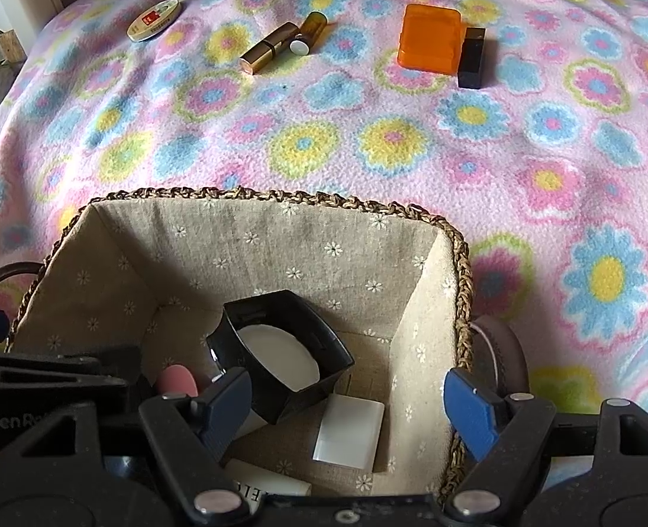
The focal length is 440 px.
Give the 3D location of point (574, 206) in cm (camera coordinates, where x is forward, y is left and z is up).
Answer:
(24.8, -15.8, 3.6)

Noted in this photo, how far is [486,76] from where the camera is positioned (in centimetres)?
36.1

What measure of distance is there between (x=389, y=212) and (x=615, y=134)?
0.23 m

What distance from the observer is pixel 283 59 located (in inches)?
15.94

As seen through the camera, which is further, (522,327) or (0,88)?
(0,88)

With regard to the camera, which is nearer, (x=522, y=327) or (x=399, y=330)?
(x=522, y=327)

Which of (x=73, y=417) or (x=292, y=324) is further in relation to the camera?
(x=292, y=324)

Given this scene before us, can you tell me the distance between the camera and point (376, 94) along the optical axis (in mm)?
355

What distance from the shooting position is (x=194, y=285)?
28.0 cm

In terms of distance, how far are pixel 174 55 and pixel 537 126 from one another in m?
0.36

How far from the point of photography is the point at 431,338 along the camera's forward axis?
195mm

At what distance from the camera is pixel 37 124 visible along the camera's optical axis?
0.38 metres

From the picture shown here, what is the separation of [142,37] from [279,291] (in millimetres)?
387

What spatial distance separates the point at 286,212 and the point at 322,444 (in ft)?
0.41

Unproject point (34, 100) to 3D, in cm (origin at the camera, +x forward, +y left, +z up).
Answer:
(39.0, 32.4, 18.0)

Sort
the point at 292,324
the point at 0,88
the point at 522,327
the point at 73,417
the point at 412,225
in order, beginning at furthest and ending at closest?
the point at 0,88 > the point at 292,324 > the point at 522,327 > the point at 412,225 > the point at 73,417

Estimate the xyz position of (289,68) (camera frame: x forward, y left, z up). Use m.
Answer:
(0.395, 0.034, 0.186)

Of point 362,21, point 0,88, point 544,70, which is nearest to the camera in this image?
point 544,70

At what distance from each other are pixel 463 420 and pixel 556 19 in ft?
1.50

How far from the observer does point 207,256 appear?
0.26 metres

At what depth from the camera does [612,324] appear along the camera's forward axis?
8.53 inches

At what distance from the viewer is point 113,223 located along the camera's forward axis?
0.826ft

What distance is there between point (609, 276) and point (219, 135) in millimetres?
297
